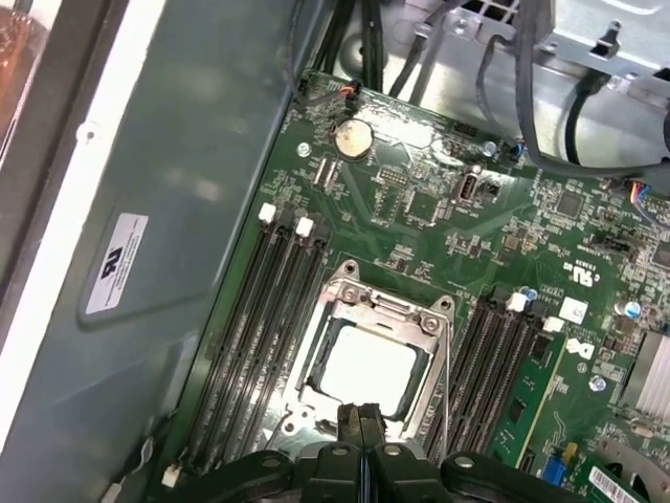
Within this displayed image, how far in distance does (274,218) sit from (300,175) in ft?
0.10

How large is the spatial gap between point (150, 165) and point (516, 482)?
0.13 meters

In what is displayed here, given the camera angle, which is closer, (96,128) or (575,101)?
(96,128)

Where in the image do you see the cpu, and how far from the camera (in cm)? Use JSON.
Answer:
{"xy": [369, 369], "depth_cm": 22.0}

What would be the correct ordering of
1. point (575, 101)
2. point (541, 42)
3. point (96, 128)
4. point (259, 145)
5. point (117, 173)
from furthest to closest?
point (575, 101), point (259, 145), point (541, 42), point (117, 173), point (96, 128)

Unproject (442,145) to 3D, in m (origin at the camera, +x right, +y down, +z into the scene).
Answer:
(0.060, -0.060, 0.227)

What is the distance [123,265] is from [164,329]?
0.205 ft

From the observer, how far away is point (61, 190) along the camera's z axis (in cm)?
7.9

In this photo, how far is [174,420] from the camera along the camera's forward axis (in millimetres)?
231

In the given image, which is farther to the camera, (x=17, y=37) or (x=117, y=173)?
(x=17, y=37)

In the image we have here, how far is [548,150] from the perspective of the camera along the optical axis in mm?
236

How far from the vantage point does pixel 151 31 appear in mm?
80

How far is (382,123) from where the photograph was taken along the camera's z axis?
22.7 centimetres

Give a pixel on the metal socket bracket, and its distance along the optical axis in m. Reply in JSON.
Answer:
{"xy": [389, 306], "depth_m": 0.222}

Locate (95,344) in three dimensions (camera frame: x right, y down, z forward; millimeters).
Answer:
(-72, 27, 125)

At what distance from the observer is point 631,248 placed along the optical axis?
0.731ft

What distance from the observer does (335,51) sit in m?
0.24

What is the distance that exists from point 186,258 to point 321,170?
0.302 ft

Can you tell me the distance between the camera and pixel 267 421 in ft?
0.75
